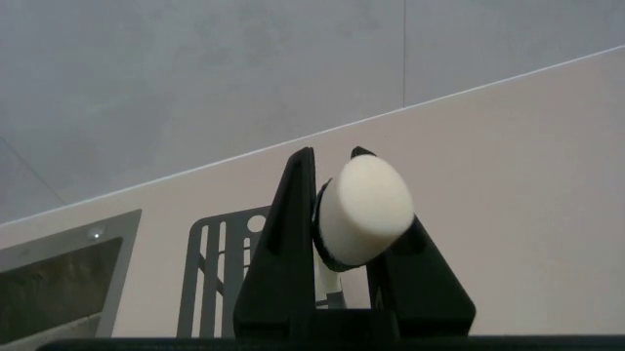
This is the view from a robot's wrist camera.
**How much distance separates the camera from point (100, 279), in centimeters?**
59.7 centimeters

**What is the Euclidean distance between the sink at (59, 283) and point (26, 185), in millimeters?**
211 millimeters

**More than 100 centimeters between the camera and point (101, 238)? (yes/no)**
no

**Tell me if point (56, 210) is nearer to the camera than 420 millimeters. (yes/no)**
no

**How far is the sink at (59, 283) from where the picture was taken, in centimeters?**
59.9 centimeters

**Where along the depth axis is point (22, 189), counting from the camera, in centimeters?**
64.4 centimeters

